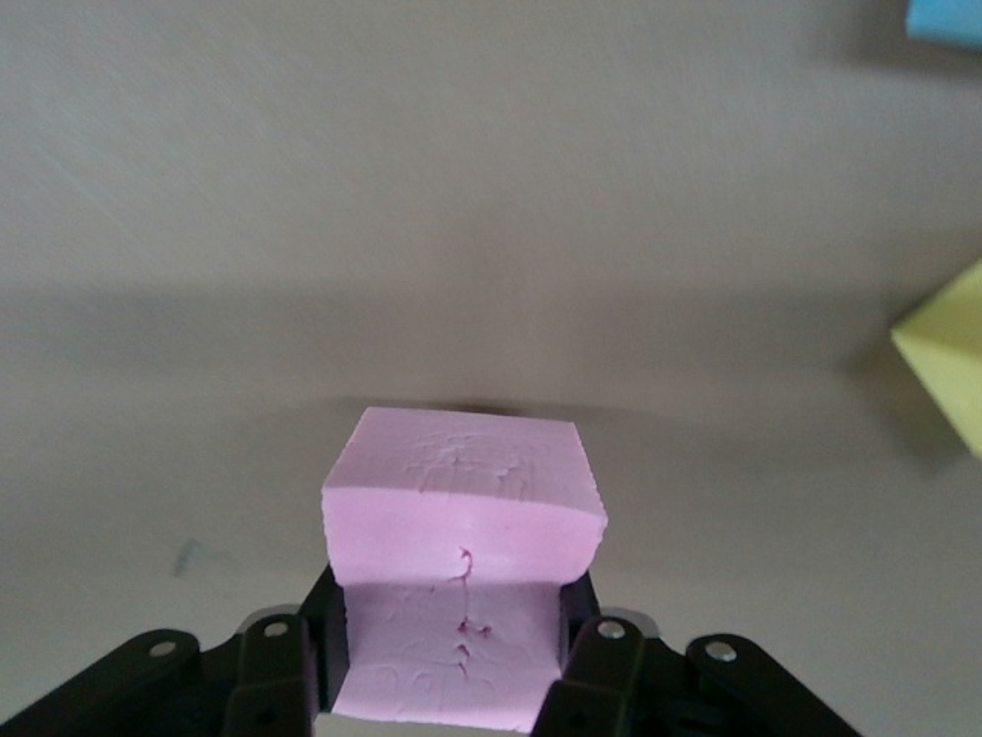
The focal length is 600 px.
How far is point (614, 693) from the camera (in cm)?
9.0
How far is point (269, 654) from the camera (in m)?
0.107
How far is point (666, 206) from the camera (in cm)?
19.9
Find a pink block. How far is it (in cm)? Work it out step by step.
Location: (462, 515)
Edges: (330, 559), (575, 578)
Size in pixels = √((575 - 330)² + (578 - 559)²) = 246 px
True size ≈ 5.6 cm
Depth = focal length × true size / size in pixels = 600 × 5.6 / 246 = 13.7 cm
